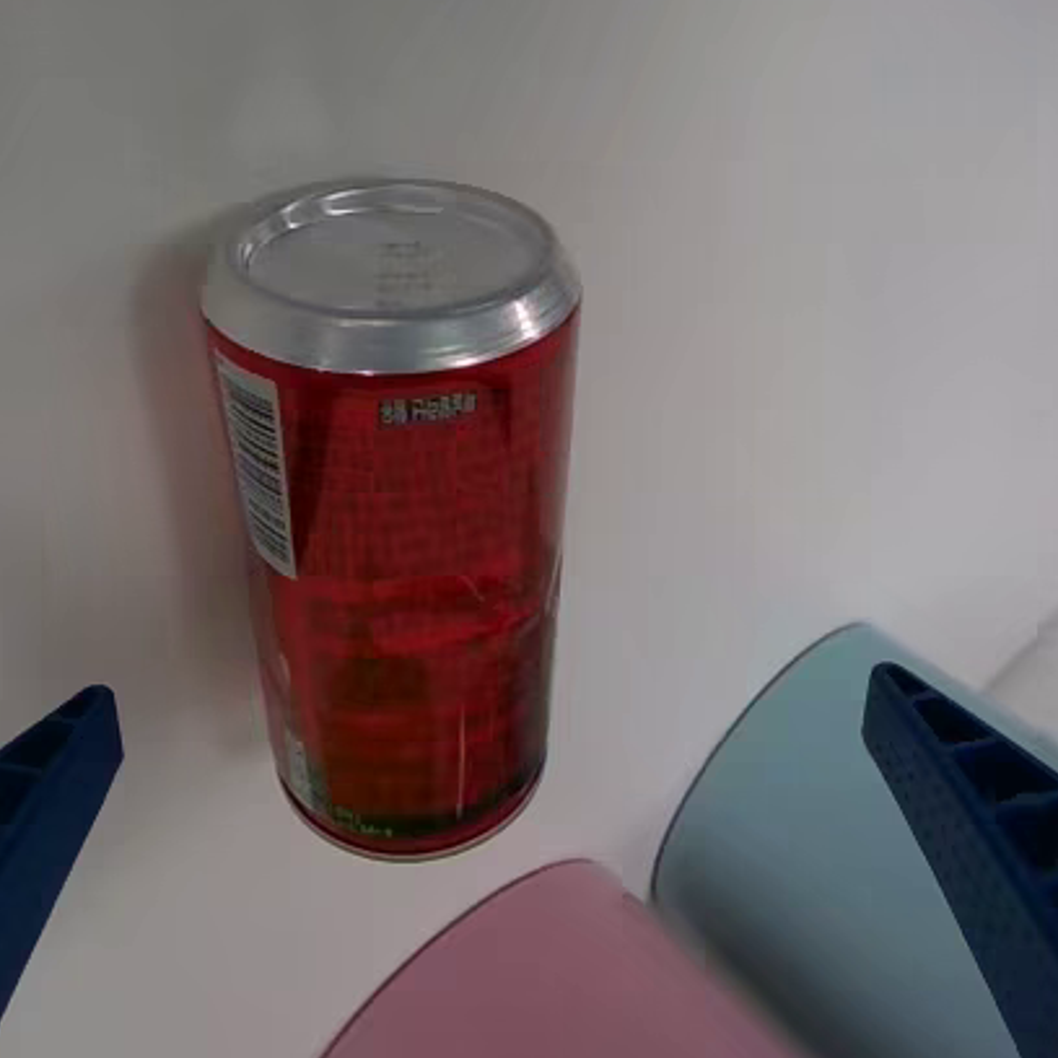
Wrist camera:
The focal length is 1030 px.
Query: In this picture, how far from the camera is the can (inches)?
Result: 5.2 in
Query: What width must the gripper clear to close on the can (inches)?
Result: 1.8 in
Query: Next: overall length of the can. In inches, please.
Result: 4.4 in
